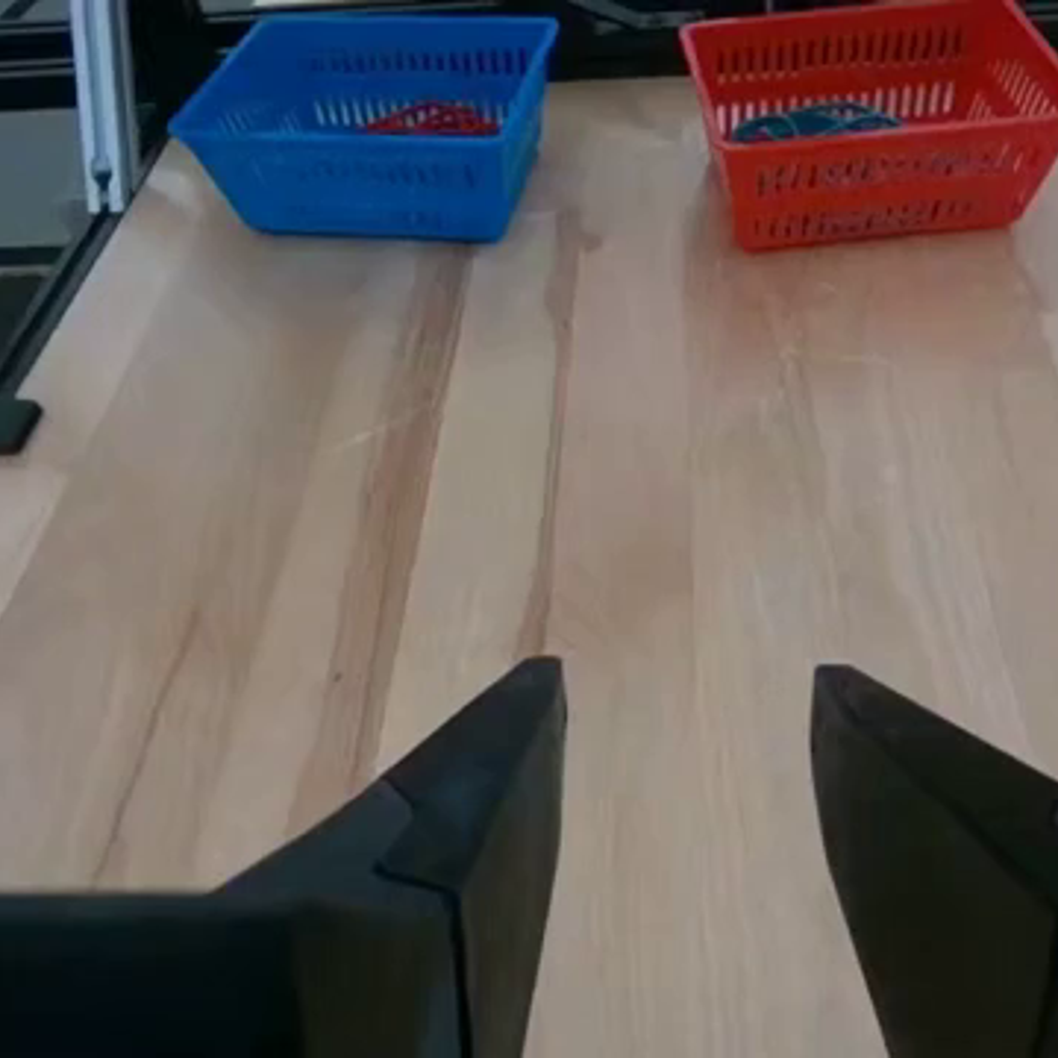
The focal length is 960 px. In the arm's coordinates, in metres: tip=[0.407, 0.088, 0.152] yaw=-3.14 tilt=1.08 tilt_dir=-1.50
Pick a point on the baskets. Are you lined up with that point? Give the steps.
Baskets: pixel (883, 183)
Spot straight below the gripper: (728, 1039)
Error right in the picture ~ 0.087 m
Error up in the picture ~ 0.306 m
Picture right, in the arm's axes = (cos(yaw), sin(yaw)) = (cos(-3.14), sin(-3.14)) = (-1.000, -0.002)
Picture up, in the arm's axes = (-sin(yaw), cos(yaw)) = (0.002, -1.000)
Move = error right * picture right + error up * picture up = 0.087 * (-1.000, -0.002) + 0.306 * (0.002, -1.000) = (-0.086, -0.306) m
Target = tip + move = (0.407, 0.088) + (-0.086, -0.306) = (0.321, -0.218) m
Length of the move = sqrt((-0.086)**2 + (-0.306)**2) = 0.318 m
Lined up (within 0.02 m)? 0.318 >= 0.02, so no
